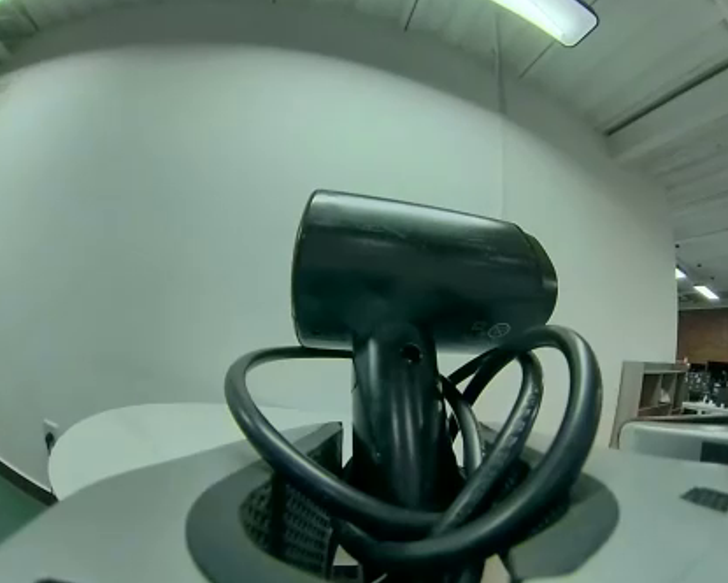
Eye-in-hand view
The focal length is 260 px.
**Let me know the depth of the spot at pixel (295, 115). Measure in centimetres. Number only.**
93.3

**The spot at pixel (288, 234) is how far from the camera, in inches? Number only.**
35.2

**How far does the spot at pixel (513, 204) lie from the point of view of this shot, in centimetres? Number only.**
105.1

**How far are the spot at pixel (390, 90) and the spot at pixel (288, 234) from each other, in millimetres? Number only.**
786

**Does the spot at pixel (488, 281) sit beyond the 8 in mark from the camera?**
no

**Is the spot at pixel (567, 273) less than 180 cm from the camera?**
yes

